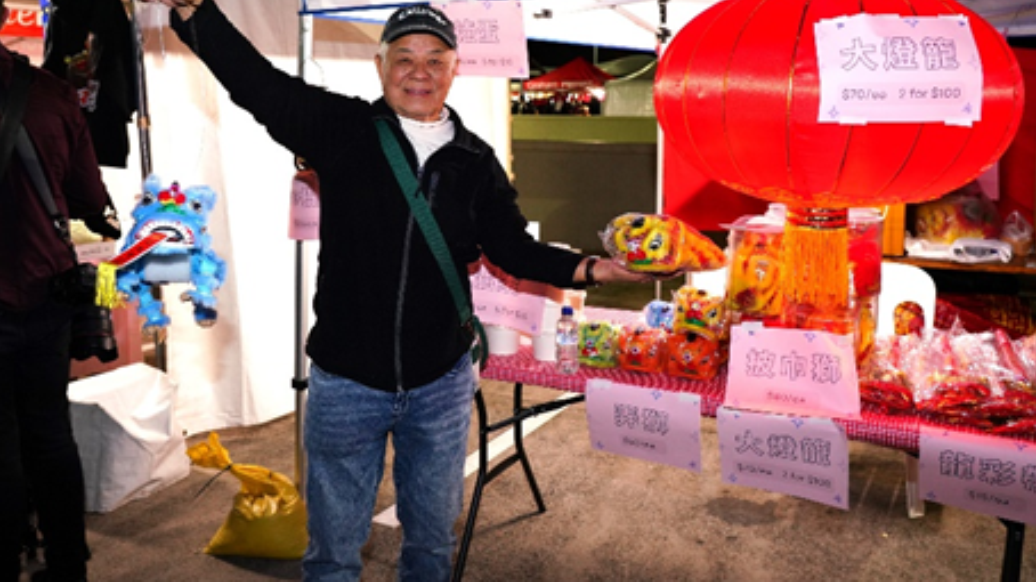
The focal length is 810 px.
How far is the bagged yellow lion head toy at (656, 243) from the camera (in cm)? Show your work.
Opposite edges: (603, 244), (717, 245)
Actual size ≈ 28.3 cm
Size in pixels = √((717 - 603)² + (245 - 244)²) = 114 px
Depth = focal length × actual size / size in pixels = 810 × 28.3 / 114 = 201.1 cm
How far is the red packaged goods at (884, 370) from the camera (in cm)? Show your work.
Opposite edges: (891, 336), (891, 414)
Actual size ≈ 20.1 cm
Size in pixels = 414 - 336 = 78 px
Depth = focal length × actual size / size in pixels = 810 × 20.1 / 78 = 208.7 cm
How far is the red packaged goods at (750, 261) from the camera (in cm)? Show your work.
Opposite edges: (757, 216), (752, 319)
Actual size ≈ 29.2 cm
Size in pixels = √((757 - 752)² + (319 - 216)²) = 103 px
Depth = focal length × actual size / size in pixels = 810 × 29.2 / 103 = 229.6 cm
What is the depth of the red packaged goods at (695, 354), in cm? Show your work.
Opposite edges: (666, 356), (725, 356)
Actual size ≈ 16.8 cm
Size in pixels = 725 - 666 = 59 px
Depth = focal length × actual size / size in pixels = 810 × 16.8 / 59 = 230.6 cm
